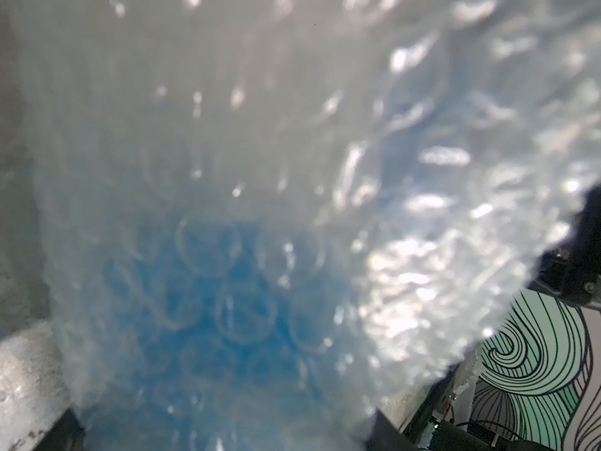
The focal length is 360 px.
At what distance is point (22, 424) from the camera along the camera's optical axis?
10.0 cm

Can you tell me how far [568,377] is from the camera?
708mm

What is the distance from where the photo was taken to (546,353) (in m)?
0.714

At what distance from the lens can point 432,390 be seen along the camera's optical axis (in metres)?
0.538

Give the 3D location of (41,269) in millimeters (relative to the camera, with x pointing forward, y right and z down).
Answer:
(95, -79, 13)

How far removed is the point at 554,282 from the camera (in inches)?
10.73

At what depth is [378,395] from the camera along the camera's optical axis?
0.290 feet

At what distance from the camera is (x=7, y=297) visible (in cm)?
8.9

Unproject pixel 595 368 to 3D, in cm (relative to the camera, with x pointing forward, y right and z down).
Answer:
(68.4, 43.9, 20.3)

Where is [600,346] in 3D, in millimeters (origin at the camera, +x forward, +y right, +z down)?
(671, 438, 169)

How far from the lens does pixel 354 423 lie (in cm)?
8.4

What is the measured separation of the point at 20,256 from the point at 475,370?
2.530 ft

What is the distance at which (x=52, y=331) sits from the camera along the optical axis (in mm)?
102
